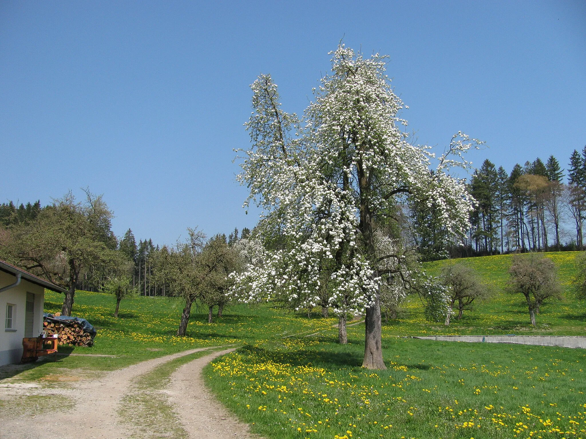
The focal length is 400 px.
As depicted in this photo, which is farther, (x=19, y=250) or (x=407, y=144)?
(x=19, y=250)

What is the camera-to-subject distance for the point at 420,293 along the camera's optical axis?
1766 cm

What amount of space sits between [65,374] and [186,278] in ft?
48.5

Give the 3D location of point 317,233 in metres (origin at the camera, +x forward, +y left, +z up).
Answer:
(15.48, -0.96, -0.55)

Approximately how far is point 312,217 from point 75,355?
43.1ft

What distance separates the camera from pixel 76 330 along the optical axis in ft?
70.5

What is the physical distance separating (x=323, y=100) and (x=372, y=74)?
8.67 ft

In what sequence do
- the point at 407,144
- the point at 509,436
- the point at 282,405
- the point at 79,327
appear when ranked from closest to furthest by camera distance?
the point at 509,436 → the point at 282,405 → the point at 407,144 → the point at 79,327

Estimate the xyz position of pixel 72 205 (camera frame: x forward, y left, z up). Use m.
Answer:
(31.42, 17.31, 1.07)

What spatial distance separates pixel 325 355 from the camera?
20828 mm

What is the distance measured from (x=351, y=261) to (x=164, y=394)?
803 centimetres

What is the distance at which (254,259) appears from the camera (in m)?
17.2

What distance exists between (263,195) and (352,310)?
256 inches

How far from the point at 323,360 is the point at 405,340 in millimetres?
15753

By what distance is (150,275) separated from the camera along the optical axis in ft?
107

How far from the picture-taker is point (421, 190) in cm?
1666

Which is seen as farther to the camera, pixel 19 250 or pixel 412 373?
pixel 19 250

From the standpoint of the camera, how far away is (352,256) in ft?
53.2

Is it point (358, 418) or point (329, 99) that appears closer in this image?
point (358, 418)

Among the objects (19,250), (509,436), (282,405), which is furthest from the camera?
(19,250)

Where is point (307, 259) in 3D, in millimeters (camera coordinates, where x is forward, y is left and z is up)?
(15219, -561, -1520)

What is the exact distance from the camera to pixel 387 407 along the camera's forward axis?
10.2m

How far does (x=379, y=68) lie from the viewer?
18609 mm
